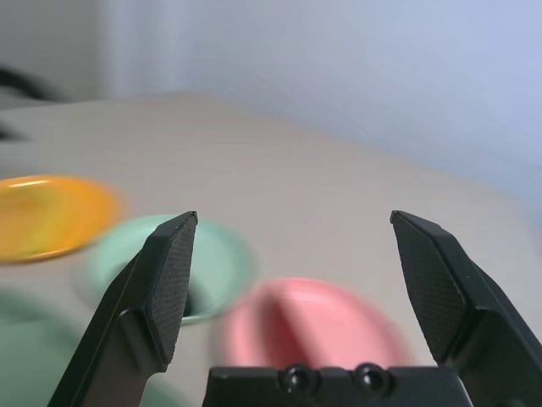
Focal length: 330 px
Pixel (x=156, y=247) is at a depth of 9.7 cm.
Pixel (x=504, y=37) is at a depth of 73.0 cm.
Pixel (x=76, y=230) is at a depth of 43.1 cm.
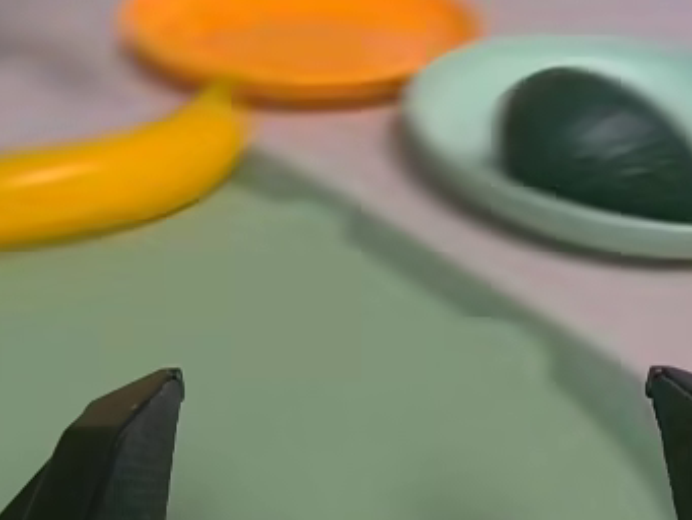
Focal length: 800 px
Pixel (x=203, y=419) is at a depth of 22.0 cm.
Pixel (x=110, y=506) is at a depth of 9.1 cm.
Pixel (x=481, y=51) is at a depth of 40.8 cm.
